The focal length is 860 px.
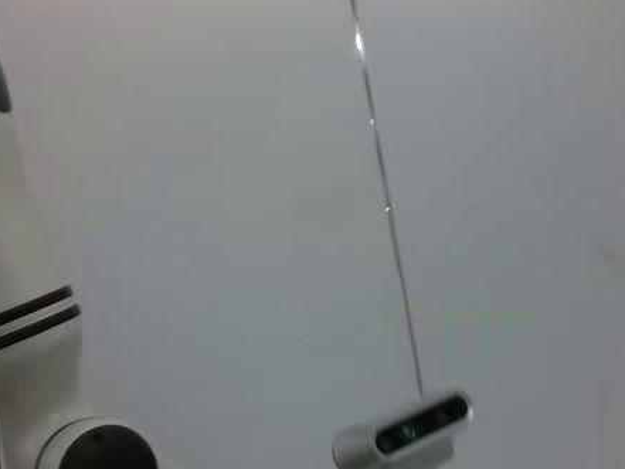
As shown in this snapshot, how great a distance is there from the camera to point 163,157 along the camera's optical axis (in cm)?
103.6

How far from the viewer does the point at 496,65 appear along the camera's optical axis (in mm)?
1106

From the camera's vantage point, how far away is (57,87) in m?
1.046

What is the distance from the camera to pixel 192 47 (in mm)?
1072

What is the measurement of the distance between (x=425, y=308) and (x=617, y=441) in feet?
0.915

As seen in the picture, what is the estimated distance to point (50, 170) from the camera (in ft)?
3.347

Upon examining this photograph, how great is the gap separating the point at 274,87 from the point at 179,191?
176mm

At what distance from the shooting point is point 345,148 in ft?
3.473

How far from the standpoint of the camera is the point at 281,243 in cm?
102.4

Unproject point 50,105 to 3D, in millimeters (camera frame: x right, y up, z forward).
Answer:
(-305, 150, 1039)

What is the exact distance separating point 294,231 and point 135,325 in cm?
21.2

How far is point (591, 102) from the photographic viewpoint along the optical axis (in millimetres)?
1106

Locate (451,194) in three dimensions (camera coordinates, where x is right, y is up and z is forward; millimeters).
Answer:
(172, 50, 1060)

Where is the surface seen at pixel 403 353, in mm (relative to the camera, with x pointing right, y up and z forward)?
(107, -141, 1005)

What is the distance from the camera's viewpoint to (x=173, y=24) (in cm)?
107.7

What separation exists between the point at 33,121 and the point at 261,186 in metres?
0.272

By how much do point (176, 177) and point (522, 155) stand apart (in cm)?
43.0

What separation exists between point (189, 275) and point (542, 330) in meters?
0.429
